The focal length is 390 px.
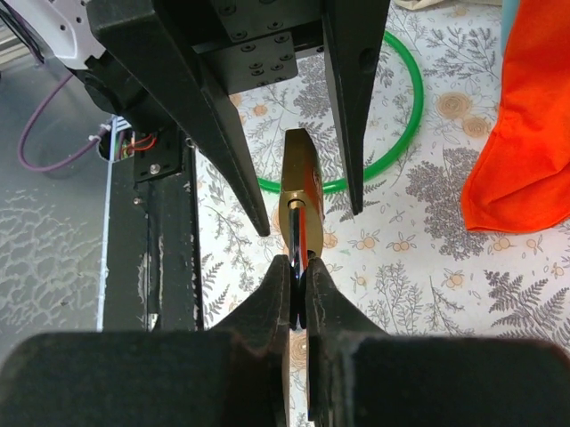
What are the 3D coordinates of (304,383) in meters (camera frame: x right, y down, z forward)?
(0.006, 0.051, 0.115)

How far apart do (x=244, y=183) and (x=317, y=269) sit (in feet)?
0.22

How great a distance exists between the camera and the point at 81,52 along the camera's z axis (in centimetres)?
42.5

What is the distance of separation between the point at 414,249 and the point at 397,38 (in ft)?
1.00

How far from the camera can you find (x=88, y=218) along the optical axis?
0.54 meters

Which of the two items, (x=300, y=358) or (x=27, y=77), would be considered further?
(x=27, y=77)

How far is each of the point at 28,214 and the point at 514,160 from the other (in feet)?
2.12

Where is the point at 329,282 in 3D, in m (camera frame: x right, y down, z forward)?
(0.014, 0.021, 0.114)

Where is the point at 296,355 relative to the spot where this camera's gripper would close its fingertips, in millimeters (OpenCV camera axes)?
(-3, 22, -37)

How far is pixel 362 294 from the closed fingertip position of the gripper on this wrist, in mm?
257

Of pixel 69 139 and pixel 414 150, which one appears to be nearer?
pixel 414 150

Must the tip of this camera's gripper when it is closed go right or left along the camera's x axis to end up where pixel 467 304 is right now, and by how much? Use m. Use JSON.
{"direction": "right", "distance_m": 0.166}

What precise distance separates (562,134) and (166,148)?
47.4 centimetres

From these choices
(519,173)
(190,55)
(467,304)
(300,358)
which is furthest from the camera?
(519,173)

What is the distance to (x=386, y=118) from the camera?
1.536ft

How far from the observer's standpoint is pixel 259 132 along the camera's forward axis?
517mm

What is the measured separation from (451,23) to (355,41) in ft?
1.50

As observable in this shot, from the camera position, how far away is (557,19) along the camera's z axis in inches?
12.06

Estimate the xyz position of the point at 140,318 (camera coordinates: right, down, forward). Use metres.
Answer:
(-0.165, 0.121, 0.446)

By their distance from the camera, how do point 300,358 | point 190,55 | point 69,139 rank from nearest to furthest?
point 300,358 < point 190,55 < point 69,139

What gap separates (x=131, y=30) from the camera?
11.8 cm

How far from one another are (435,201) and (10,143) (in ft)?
2.23

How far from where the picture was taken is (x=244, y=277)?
17.12 inches

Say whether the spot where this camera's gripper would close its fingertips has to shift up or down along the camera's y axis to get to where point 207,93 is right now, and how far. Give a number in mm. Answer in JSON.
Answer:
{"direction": "up", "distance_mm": 65}

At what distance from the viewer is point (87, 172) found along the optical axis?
1.898 feet

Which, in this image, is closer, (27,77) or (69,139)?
(69,139)

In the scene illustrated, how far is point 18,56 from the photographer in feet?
2.54
